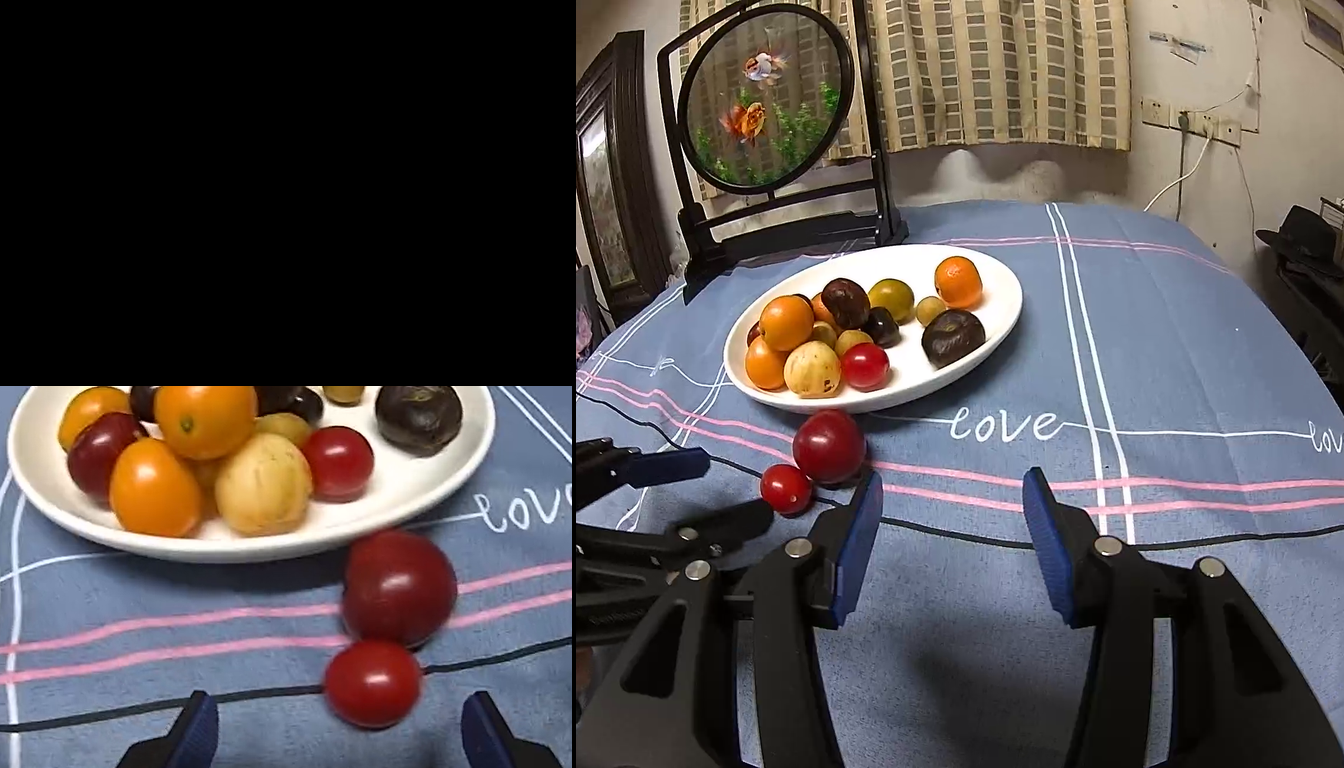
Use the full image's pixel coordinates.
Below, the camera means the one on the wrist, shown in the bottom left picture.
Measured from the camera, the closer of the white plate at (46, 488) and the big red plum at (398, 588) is the big red plum.
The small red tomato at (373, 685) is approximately 2.9 centimetres in width.
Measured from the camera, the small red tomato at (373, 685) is 13.9 centimetres away.
